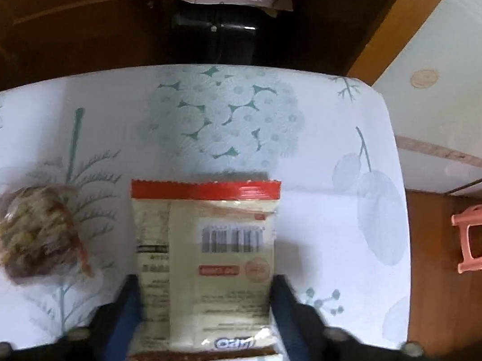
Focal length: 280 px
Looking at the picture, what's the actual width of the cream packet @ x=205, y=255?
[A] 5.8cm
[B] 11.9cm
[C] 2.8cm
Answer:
A
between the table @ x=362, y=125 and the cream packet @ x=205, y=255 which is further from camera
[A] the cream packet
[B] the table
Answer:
B
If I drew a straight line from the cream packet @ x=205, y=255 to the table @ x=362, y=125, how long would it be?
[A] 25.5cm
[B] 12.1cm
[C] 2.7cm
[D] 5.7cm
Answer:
B
